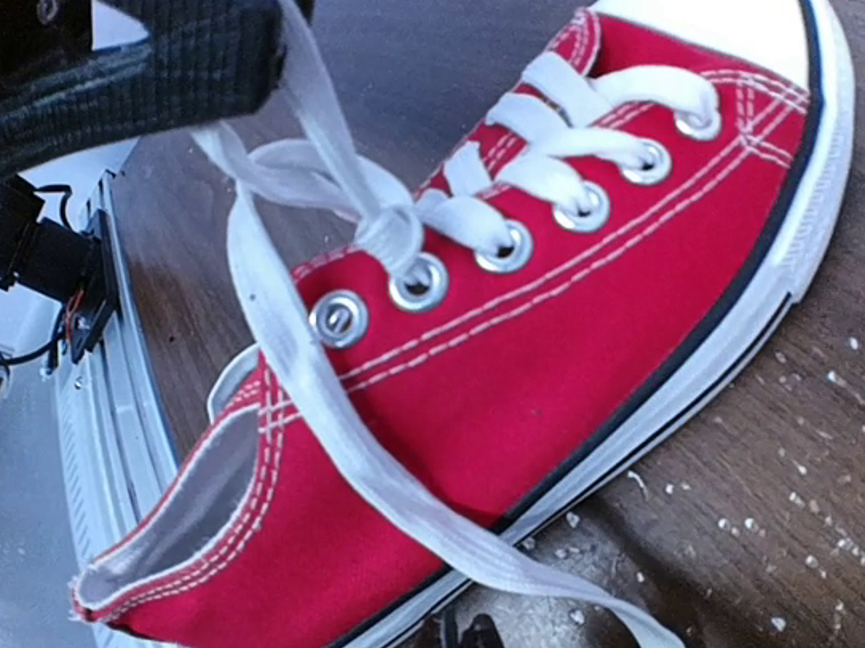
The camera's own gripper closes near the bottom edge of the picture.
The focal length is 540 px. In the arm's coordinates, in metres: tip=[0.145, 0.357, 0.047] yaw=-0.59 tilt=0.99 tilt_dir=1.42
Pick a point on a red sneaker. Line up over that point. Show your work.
Red sneaker: at (516, 329)
Where the gripper would land: (542, 622)
Gap right in the image ≈ 0.022 m (measured parallel to the ground, though from here the point appears left of the landing spot)
Gap up in the image ≈ 0.051 m
Image right, in the arm's axes = (cos(yaw), sin(yaw)) = (cos(-0.59), sin(-0.59)) = (0.831, -0.556)
Image up, in the arm's axes = (-sin(yaw), cos(yaw)) = (0.556, 0.831)
Move = gap right × image right + gap up × image up = 0.022 × (0.831, -0.556) + 0.051 × (0.556, 0.831) = (0.047, 0.030) m
New position = tip + move = (0.145, 0.357) + (0.047, 0.030) = (0.192, 0.387) m
Length of the move = √(0.047² + 0.030²) = 0.056 m
Lined up to begin with (within 0.02 m)? 0.056 ≥ 0.02, so no
